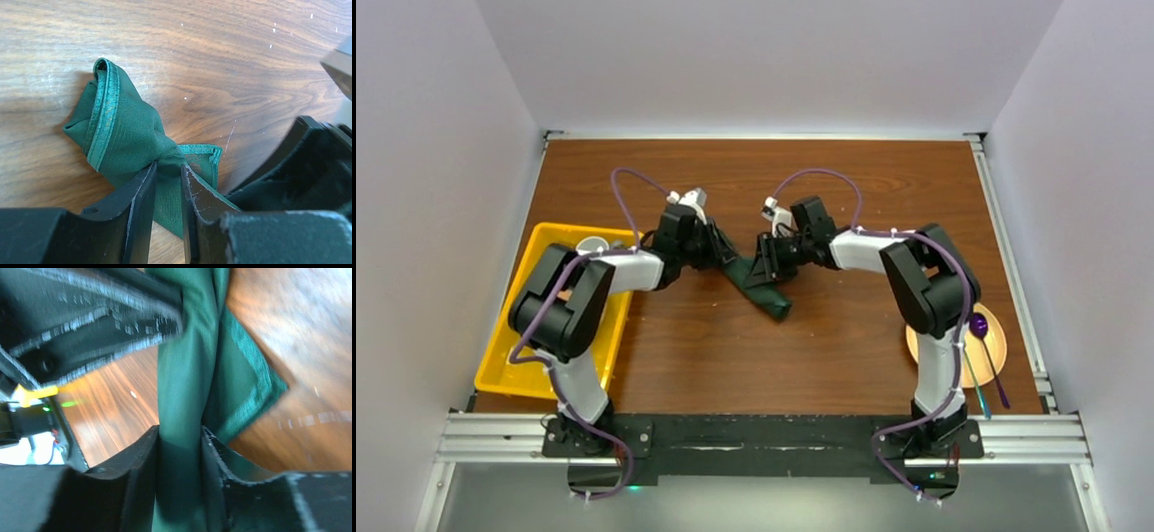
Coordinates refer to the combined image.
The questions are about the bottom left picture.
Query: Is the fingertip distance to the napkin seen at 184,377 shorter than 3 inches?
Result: Yes.
